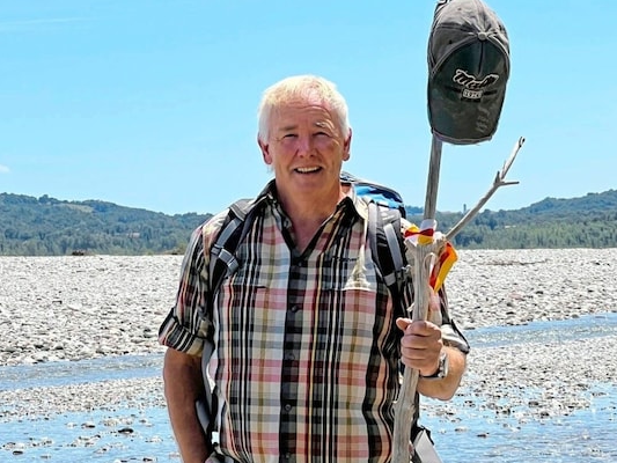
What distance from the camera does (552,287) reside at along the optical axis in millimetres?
28484

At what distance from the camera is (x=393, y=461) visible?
316cm

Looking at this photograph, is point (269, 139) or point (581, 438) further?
point (581, 438)

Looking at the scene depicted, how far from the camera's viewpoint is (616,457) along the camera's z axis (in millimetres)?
9978

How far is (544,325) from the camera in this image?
22.1 meters

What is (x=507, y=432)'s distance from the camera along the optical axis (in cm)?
1110

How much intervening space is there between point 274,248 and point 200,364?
488 mm

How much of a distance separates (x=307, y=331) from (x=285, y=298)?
0.10 m

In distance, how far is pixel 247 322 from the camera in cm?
331

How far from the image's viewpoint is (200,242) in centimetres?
345

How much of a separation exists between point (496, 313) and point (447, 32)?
2107cm

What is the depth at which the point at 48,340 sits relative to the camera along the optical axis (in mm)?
18467

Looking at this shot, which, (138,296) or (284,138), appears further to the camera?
(138,296)

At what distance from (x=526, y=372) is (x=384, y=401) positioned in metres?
12.4

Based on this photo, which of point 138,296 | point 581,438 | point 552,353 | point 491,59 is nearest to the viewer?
point 491,59

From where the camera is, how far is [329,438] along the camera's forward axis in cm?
325

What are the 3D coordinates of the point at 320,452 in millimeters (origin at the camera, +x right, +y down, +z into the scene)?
(30, 571, 3260)

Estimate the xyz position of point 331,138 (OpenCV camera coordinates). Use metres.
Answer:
(0.06, -0.25, 3.31)

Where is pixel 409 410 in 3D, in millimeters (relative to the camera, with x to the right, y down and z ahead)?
(251, 445, 3136)

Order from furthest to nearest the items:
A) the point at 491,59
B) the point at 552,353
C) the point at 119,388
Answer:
1. the point at 552,353
2. the point at 119,388
3. the point at 491,59

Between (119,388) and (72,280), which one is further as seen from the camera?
(72,280)

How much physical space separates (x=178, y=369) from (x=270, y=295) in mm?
467

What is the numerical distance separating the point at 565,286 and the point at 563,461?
19597 millimetres
